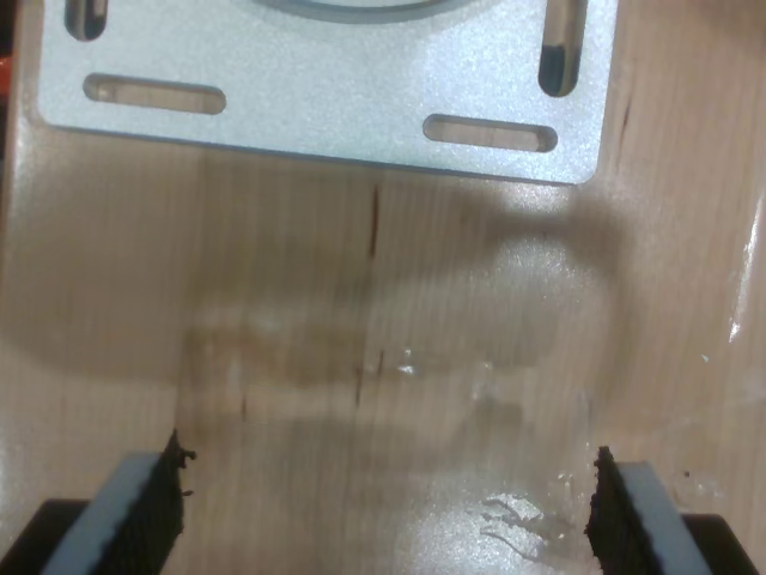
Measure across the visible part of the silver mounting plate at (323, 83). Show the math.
Real size ≈ 13.1 cm
Edge pixels: (42, 45), (605, 92)
Size in the image = √((605 − 42)² + (92 − 45)²) = 565 px
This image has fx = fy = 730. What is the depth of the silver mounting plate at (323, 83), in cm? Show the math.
Distance = focal length × real size / size in the image = 730 × 13.1 / 565 = 16.9 cm
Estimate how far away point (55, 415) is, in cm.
18.2
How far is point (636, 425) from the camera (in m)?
0.19
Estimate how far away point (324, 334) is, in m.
0.18
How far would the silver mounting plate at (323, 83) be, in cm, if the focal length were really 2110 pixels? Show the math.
Distance = focal length × real size / size in the image = 2110 × 13.1 / 565 = 48.9 cm
